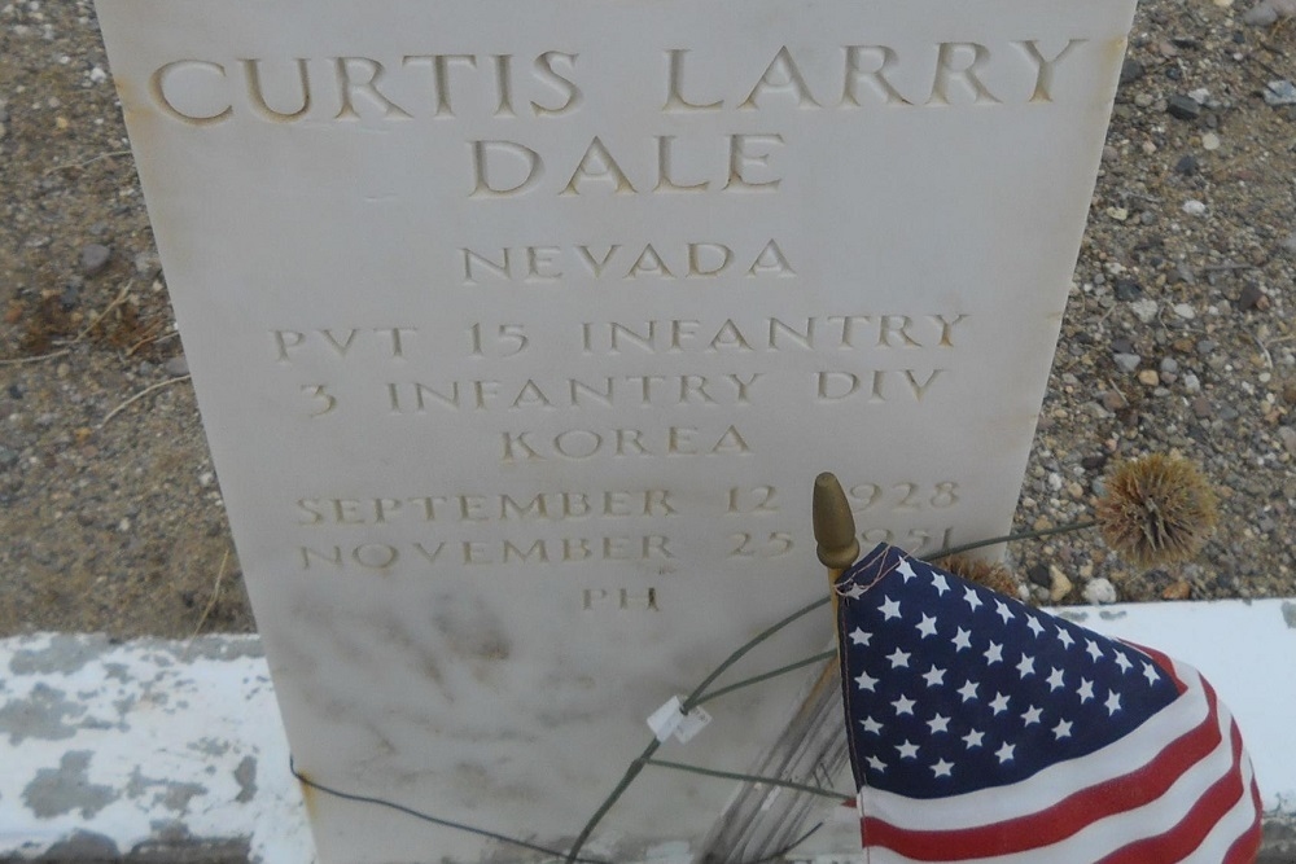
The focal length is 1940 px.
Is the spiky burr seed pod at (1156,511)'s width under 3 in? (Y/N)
Y.
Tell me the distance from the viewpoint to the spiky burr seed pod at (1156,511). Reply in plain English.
The camera is 24.2 in from the spiky burr seed pod at (1156,511).
